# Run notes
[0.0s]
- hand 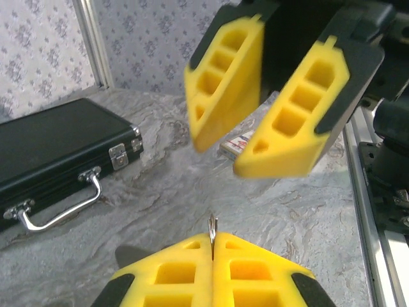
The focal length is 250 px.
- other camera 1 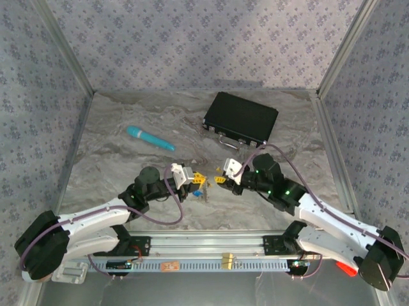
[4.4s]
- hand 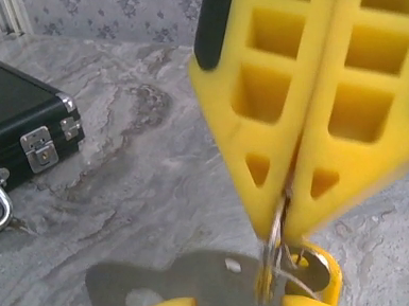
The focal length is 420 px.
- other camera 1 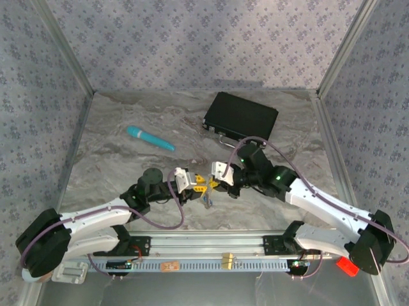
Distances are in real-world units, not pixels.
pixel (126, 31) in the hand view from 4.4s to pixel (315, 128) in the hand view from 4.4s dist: 75.1 cm
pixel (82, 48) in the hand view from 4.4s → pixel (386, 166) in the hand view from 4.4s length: 65.6 cm
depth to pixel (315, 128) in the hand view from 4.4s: 7.7 cm
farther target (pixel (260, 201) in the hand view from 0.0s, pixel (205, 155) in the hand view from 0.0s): pixel (205, 155) in the hand view from 0.0s
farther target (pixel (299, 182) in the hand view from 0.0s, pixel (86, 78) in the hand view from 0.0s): pixel (86, 78) in the hand view from 0.0s
